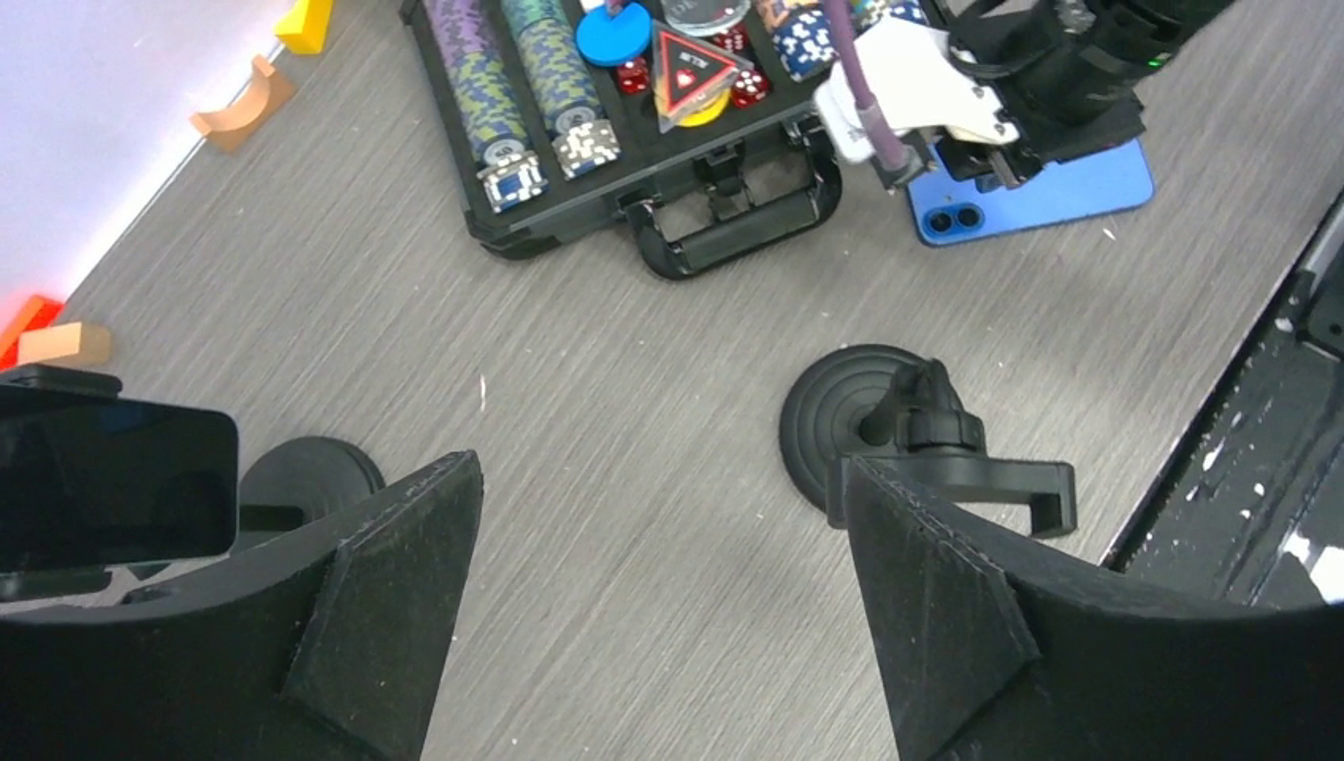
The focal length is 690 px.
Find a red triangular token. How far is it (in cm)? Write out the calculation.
Location: (698, 64)
Opposite edges: (663, 70), (735, 61)
Size in the image = sqrt((735 - 663)^2 + (70 - 61)^2) = 73 px
Actual size ≈ 4.7 cm
Depth = focal length * actual size / size in the image = 690 * 4.7 / 73 = 44.4 cm
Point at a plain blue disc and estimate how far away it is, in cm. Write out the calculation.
Location: (614, 38)
Opposite edges: (576, 40), (650, 32)
Size in the image = sqrt((650 - 576)^2 + (40 - 32)^2) = 74 px
Actual size ≈ 4.9 cm
Depth = focal length * actual size / size in the image = 690 * 4.9 / 74 = 45.7 cm
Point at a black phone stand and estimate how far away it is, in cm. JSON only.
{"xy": [314, 476], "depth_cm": 45.6}
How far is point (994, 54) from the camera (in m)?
0.294
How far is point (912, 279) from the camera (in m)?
0.446
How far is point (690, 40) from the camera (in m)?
0.438
